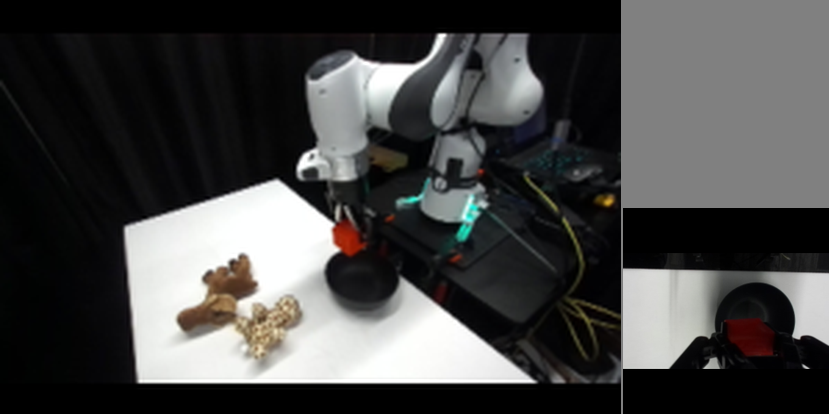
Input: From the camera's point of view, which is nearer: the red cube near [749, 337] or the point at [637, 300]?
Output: the red cube near [749, 337]
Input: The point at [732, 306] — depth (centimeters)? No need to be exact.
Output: 28 cm
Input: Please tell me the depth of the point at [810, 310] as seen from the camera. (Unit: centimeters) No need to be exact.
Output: 30 cm
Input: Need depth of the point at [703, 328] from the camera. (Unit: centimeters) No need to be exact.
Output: 30 cm
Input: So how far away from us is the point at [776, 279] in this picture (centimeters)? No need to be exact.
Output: 29 cm
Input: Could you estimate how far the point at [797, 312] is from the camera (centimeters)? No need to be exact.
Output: 30 cm
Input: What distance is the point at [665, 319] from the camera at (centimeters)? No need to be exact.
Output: 29 cm
